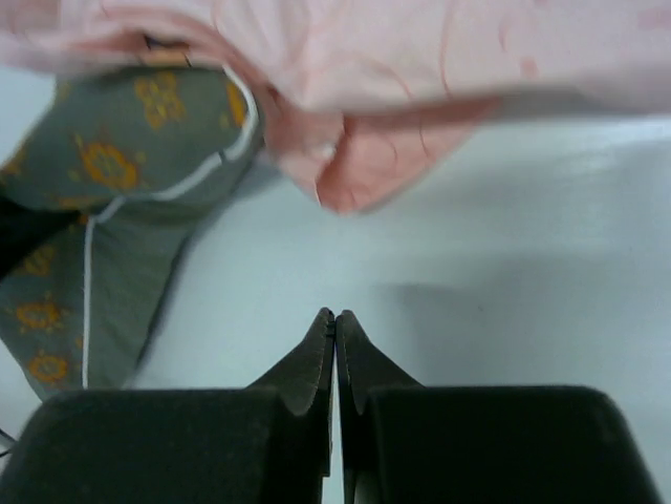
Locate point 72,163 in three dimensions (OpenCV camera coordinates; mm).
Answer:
(-142, -52, 219)

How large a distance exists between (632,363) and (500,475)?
157 millimetres

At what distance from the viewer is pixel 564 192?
0.512ft

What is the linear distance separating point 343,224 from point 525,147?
0.093 meters

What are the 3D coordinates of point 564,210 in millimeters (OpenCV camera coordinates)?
(89, -19, 157)

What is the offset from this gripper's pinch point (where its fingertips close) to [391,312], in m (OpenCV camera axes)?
(0.029, 0.003, 0.053)

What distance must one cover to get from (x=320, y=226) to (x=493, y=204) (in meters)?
0.091

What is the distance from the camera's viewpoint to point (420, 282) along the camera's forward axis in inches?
7.58

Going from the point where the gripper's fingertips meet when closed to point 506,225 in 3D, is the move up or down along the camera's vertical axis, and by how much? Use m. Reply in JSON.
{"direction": "up", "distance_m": 0.037}

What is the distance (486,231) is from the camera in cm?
17.4

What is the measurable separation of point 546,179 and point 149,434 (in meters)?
0.167

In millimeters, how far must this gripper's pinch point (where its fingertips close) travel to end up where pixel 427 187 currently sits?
82

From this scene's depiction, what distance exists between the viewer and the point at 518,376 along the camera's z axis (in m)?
0.172

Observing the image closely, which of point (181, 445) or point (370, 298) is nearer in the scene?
point (181, 445)

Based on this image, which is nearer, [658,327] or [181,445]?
[181,445]

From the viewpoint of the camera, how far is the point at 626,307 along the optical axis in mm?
148

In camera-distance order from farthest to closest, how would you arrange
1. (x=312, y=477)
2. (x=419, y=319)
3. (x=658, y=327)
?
(x=419, y=319) → (x=658, y=327) → (x=312, y=477)

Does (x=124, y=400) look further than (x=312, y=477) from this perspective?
No

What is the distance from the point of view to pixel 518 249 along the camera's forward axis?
16.8 cm

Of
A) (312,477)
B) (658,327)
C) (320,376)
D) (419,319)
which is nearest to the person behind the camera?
(312,477)

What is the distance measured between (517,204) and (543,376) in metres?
0.071

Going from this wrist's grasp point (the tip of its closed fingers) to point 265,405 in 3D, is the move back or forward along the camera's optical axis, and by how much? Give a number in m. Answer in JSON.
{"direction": "back", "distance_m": 0.114}

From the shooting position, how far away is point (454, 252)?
7.19 inches

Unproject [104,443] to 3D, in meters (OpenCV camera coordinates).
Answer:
(-0.018, 0.014, 0.031)

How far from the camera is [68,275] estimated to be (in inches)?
10.70

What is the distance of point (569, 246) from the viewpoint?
15.7cm

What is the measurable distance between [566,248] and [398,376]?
0.109m
